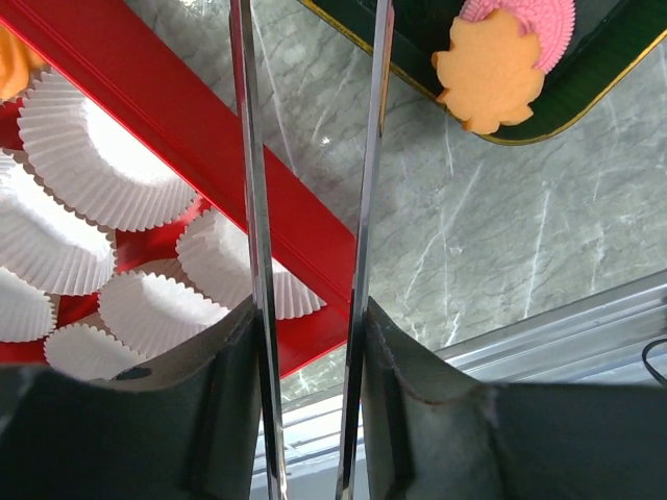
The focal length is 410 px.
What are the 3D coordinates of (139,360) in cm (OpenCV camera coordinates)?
(-12.7, 7.2, 26.8)

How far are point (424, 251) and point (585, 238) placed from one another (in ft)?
0.290

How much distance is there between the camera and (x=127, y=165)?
0.199 m

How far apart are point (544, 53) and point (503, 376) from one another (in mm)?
222

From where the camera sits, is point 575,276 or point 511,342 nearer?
point 575,276

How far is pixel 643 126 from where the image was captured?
7.38 inches

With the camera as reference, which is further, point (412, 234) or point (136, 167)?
point (412, 234)

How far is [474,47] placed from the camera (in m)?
0.145

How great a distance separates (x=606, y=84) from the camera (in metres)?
0.154

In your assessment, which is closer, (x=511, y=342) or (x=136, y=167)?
(x=136, y=167)

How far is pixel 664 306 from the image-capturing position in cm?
25.3

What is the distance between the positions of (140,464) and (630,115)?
0.227m

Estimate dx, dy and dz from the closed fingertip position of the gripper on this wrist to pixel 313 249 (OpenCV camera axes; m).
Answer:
(-0.002, -0.019, 0.029)

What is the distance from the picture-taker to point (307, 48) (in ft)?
0.563

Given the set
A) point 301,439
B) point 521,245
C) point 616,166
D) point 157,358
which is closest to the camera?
point 157,358

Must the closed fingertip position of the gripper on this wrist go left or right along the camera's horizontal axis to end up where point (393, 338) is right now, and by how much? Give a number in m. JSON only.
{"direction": "right", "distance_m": 0.021}

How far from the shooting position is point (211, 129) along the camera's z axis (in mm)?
162

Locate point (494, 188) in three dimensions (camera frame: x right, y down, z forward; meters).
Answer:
(0.083, -0.033, 0.208)

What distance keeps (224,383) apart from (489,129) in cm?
13.1

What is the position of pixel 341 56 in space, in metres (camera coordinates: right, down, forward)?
(0.004, -0.084, 0.173)

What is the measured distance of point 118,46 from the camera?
0.142 m

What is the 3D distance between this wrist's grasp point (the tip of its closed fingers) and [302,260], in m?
0.023

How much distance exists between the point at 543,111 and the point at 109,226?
19.9 centimetres

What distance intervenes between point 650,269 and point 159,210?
27.2 cm

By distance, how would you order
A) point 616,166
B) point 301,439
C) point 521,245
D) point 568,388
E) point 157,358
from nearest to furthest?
point 568,388
point 157,358
point 616,166
point 521,245
point 301,439

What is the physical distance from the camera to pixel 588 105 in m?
0.158

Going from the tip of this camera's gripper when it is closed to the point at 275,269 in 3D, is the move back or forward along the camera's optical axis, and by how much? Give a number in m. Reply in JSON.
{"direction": "forward", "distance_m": 0.087}
